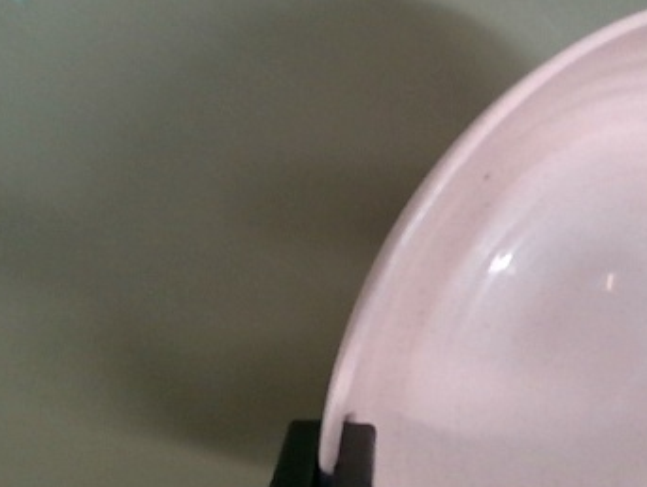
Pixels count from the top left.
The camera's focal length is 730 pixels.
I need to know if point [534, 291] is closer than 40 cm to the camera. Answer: yes
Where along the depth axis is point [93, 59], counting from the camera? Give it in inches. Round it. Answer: 11 in
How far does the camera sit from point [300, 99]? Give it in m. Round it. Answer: 0.28 m
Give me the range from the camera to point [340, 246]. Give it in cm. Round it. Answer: 29 cm
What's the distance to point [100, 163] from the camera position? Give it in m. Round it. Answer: 0.28 m
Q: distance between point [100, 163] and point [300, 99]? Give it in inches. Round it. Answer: 3 in
